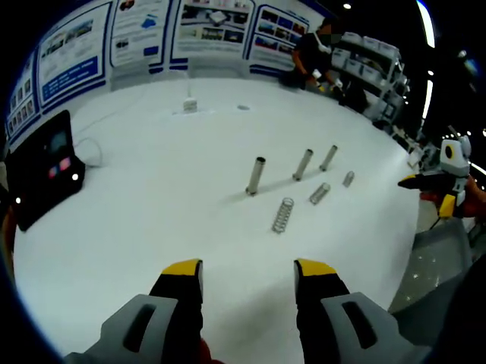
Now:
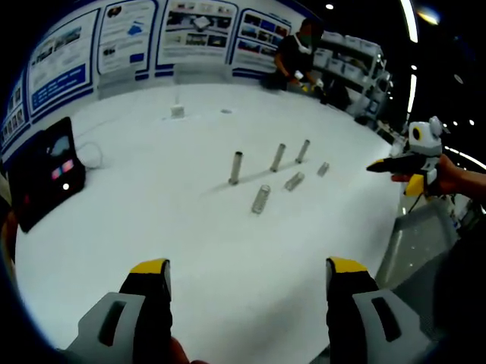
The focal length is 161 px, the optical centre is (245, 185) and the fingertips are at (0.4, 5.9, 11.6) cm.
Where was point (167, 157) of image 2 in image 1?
[175, 157]
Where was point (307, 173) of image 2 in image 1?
[332, 183]
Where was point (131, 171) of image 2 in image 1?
[134, 172]
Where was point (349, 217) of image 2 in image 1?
[374, 235]
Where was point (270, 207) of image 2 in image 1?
[293, 224]
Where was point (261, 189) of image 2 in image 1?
[284, 203]
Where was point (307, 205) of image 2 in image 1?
[333, 223]
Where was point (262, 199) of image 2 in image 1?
[284, 216]
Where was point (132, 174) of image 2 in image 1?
[135, 175]
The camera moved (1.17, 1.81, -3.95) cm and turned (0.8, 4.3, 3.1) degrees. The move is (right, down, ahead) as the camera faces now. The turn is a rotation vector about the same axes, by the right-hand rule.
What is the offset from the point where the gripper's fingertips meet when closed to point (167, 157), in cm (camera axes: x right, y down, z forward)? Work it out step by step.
In image 1: (175, 157)
Lens distortion: small
With the camera's turn undone = (175, 157) rotated by (-0.8, -4.3, -3.1) degrees = (159, 163)
Parallax in x = 159 - 167 = -8 px, too small to triangulate
Depth by eye: about 27.9 cm
Right of the camera: about -14.9 cm
Down from the camera: about -5.4 cm
From the fingertips = (right, down, depth) - fingertips = (-14.9, -5.4, 27.9) - (0.4, 5.9, 11.6) = (-15.3, -11.3, 16.3) cm
Would closing now pinch that exact spot? no
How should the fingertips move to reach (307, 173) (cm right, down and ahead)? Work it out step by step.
In image 1: (332, 183)
Lens distortion: too large to triangulate
Depth by eye: about 33.2 cm
Right of the camera: about 13.4 cm
Down from the camera: about -2.7 cm
From the fingertips = (right, down, depth) - fingertips = (13.4, -2.7, 33.2) - (0.4, 5.9, 11.6) = (13.0, -8.6, 21.6) cm
Would closing now pinch that exact spot? no
